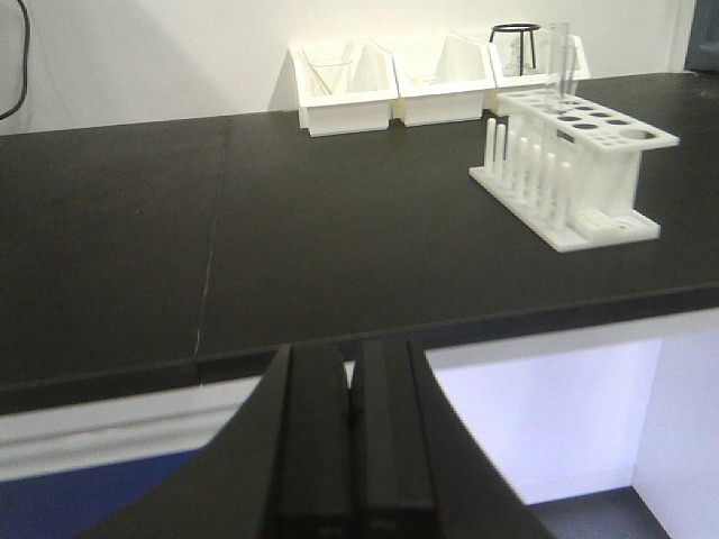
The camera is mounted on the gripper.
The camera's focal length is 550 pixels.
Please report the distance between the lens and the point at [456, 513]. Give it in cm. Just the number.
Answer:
6.8
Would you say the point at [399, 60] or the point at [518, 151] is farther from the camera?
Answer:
point at [399, 60]
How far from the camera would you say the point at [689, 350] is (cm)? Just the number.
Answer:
91.6
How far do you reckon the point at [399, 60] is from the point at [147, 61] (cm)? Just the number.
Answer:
46.6
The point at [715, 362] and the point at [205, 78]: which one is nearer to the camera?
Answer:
point at [715, 362]
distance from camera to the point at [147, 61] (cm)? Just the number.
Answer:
101.6
